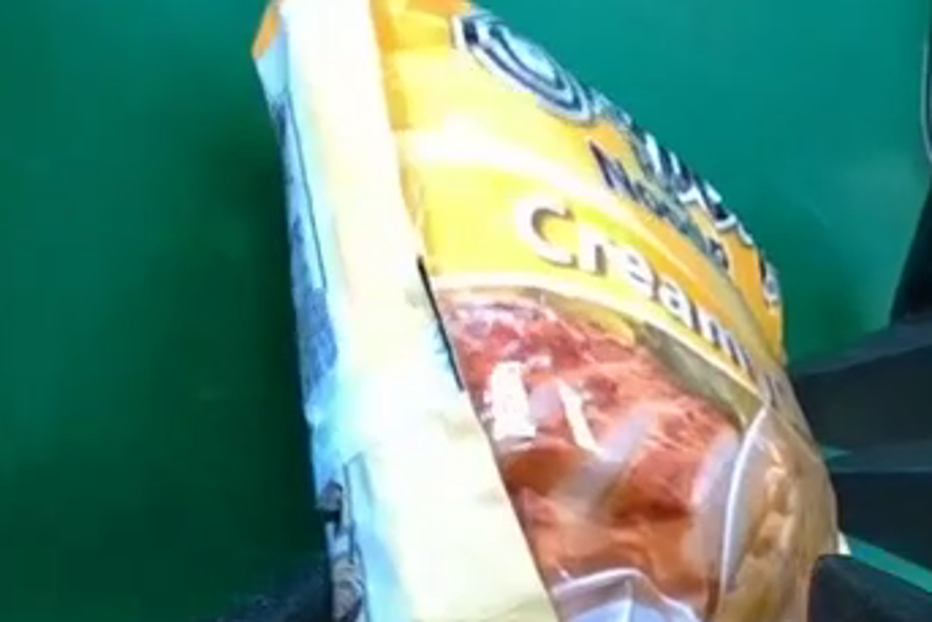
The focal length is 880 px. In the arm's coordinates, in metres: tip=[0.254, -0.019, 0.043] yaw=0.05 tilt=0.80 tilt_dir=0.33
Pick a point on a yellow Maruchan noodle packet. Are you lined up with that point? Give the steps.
Yellow Maruchan noodle packet: pixel (574, 487)
Where the gripper would land if it went straight down: (580, 590)
Gap right in the picture ~ -0.010 m
Gap up in the picture ~ 0.016 m
Picture right, in the arm's axes = (cos(yaw), sin(yaw)) = (cos(0.05), sin(0.05)) = (0.999, 0.050)
Picture up, in the arm's axes = (-sin(yaw), cos(yaw)) = (-0.050, 0.999)
Move = gap right * picture right + gap up * picture up = -0.010 * (0.999, 0.050) + 0.016 * (-0.050, 0.999) = (-0.011, 0.015) m
Target = tip + move = (0.254, -0.019) + (-0.011, 0.015) = (0.243, -0.004) m
Distance to move = sqrt((-0.011)**2 + 0.015**2) = 0.019 m
Lined up (within 0.02 m)? 0.019 < 0.02, so yes
